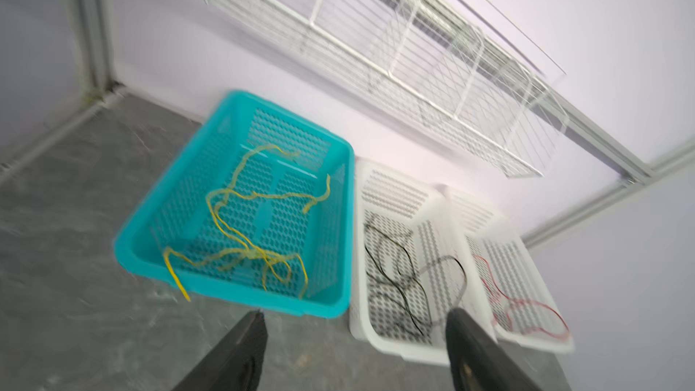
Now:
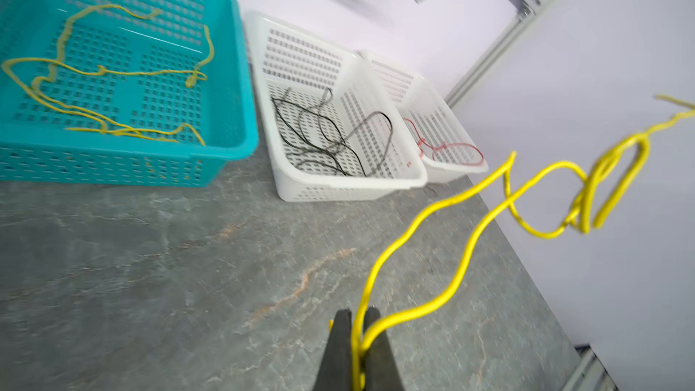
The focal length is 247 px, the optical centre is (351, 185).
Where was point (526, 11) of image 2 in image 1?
[631, 180]
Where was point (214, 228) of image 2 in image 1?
[294, 354]
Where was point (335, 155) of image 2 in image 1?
[404, 290]
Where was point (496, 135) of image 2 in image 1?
[586, 298]
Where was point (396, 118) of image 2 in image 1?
[470, 268]
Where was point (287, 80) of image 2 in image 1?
[376, 206]
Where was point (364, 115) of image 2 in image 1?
[439, 254]
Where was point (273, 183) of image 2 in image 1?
[347, 313]
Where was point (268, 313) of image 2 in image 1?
out of view
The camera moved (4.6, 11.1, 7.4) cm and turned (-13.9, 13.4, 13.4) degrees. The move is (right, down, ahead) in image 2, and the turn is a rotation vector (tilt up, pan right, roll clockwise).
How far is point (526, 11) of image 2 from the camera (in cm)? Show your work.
Same point in image 1: (631, 180)
Lens distortion: small, but non-square pixels can throw off triangulation
Depth by eye ≈ 67.2 cm
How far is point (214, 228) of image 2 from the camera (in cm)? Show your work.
Same point in image 1: (294, 354)
Lens distortion: small, but non-square pixels can throw off triangulation
Depth by eye ≈ 30.1 cm
